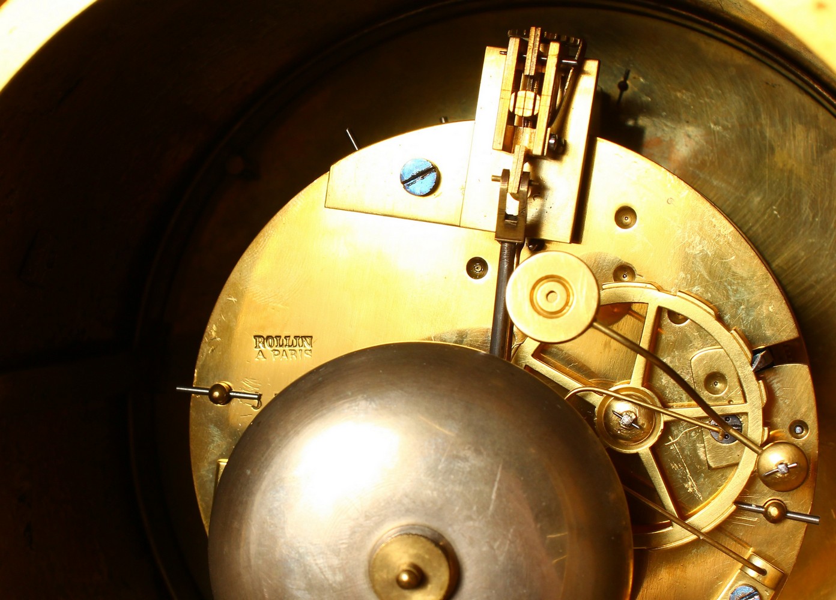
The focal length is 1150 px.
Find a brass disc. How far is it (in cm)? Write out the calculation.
Position in the image: (552, 297)
Edges: (514, 323), (591, 272)
Apparent span = √((591 − 514)² + (323 − 272)²) = 92 px
Real span ≈ 1.2 cm
Distance = focal length × real span / apparent span = 1150 × 1.2 / 92 = 15.0 cm
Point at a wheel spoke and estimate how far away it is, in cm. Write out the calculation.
Position in the image: (552, 372)
Edges: (517, 349), (600, 402)
Apparent span = √((600 − 517)² + (402 − 349)²) = 98 px
Real span ≈ 1.5 cm
Distance = focal length × real span / apparent span = 1150 × 1.5 / 98 = 17.6 cm
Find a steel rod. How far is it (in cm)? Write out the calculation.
Position in the image: (680, 384)
Edges: (595, 321), (761, 451)
Apparent span = √((761 − 595)² + (451 − 321)²) = 211 px
Real span ≈ 3.0 cm
Distance = focal length × real span / apparent span = 1150 × 3.0 / 211 = 16.4 cm
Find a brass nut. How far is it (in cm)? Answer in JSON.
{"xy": [782, 466], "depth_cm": 16.8}
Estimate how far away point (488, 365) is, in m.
0.160
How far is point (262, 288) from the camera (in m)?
0.195
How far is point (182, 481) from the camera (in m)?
0.226
